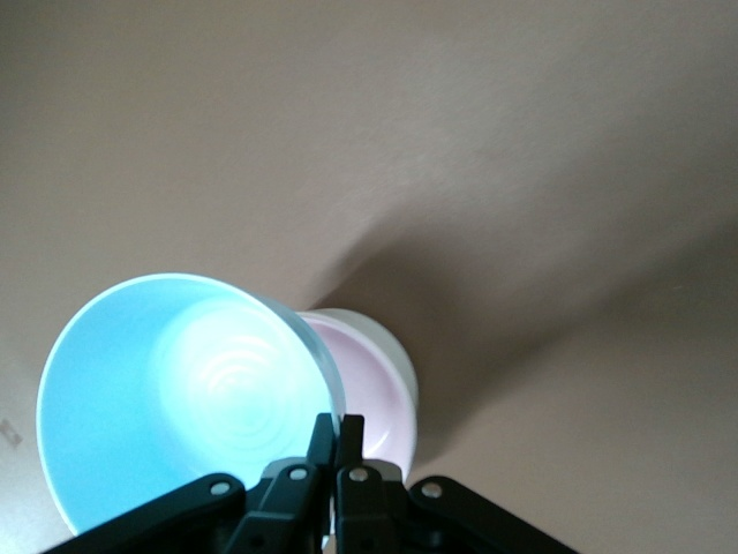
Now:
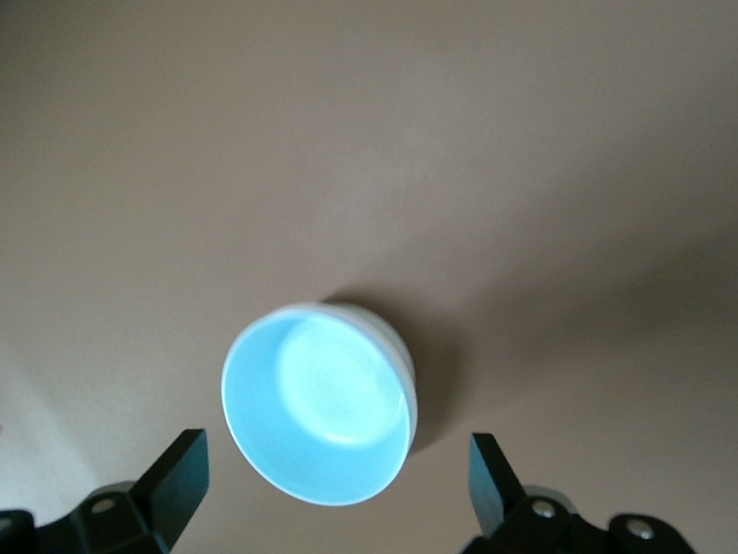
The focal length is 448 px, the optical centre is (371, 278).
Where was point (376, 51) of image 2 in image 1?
[371, 21]
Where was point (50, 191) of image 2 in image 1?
[42, 194]
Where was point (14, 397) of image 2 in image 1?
[24, 406]
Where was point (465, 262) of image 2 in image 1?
[480, 260]
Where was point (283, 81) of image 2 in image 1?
[270, 62]
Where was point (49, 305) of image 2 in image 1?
[49, 313]
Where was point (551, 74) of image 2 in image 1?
[577, 34]
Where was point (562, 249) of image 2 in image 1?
[593, 243]
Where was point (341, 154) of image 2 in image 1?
[337, 141]
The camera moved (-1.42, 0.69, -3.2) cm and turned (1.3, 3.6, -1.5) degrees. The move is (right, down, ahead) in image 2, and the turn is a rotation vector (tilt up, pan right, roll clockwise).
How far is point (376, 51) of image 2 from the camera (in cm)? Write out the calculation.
In image 1: (371, 21)
Lens distortion: small
Corrected for the turn = (371, 21) rotated by (-1.3, -3.6, 1.5) degrees = (350, 34)
Shift in x = 350 - 376 = -26 px
Pixels from centre = 350 - 371 = -21 px
Depth = (focal length · move right - pixels from centre · move ahead) / shift = (448 · (-1.42) - (-21) · (-3.2)) / (-26) = (-636.16 - 67.2) / (-26) = -703.36 / (-26) = 27.1 cm
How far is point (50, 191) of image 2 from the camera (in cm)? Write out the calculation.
In image 1: (42, 194)
Lens distortion: small
Corrected for the turn = (42, 194) rotated by (-1.3, -3.6, 1.5) degrees = (0, 191)
Shift in x = 0 - 50 = -50 px
Pixels from centre = 0 - 371 = -371 px
Depth = (focal length · move right - pixels from centre · move ahead) / shift = (448 · (-1.42) - (-371) · (-3.2)) / (-50) = (-636.16 - 1187.2) / (-50) = -1823.36 / (-50) = 36.5 cm
